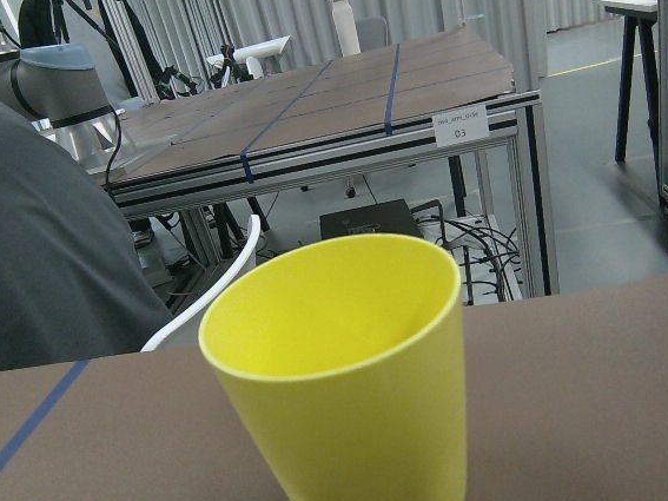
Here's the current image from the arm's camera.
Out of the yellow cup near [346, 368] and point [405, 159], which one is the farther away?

Point [405, 159].

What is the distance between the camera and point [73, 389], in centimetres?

31.7 cm.

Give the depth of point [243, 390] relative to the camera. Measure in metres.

That's 0.141 m.

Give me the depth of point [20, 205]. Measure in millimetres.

618 mm from the camera.

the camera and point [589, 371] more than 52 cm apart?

No

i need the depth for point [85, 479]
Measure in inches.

Looks like 9.8 in.

